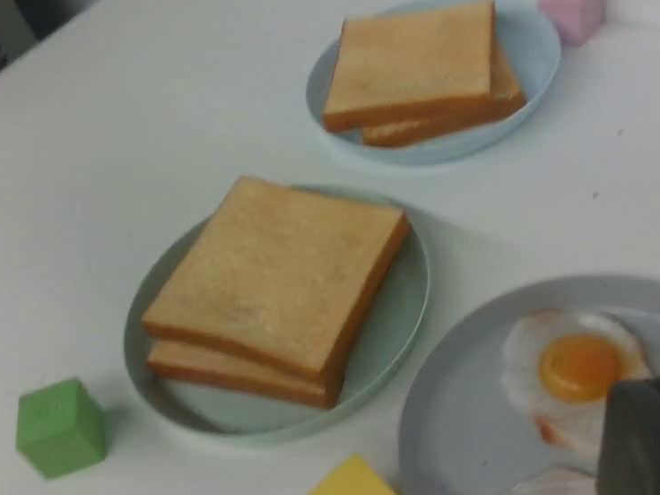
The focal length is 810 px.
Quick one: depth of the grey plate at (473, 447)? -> Somewhere near 40 centimeters.
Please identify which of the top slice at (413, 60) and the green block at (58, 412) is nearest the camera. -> The green block is nearer.
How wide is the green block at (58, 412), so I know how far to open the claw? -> Something like 5 centimeters.
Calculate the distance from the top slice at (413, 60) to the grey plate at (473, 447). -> It comes to 29 centimeters.
